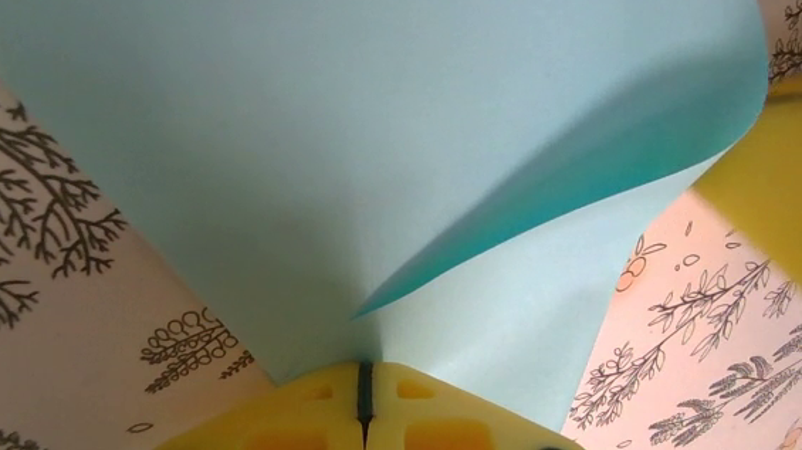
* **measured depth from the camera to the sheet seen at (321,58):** 2.7 inches
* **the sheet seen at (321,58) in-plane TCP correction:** Left 0.2 inches / up 2.2 inches
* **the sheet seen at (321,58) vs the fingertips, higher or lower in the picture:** Higher
